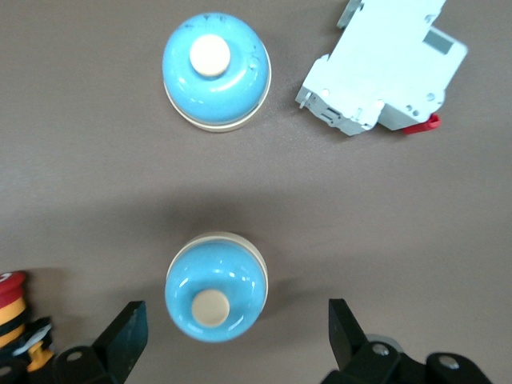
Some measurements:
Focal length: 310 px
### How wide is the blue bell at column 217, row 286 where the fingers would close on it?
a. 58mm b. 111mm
a. 58mm

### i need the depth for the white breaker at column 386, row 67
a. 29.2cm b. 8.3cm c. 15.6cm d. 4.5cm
c. 15.6cm

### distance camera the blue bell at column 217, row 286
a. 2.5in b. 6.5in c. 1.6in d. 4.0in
b. 6.5in

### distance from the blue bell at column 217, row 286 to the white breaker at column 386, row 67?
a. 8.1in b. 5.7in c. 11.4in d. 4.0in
b. 5.7in

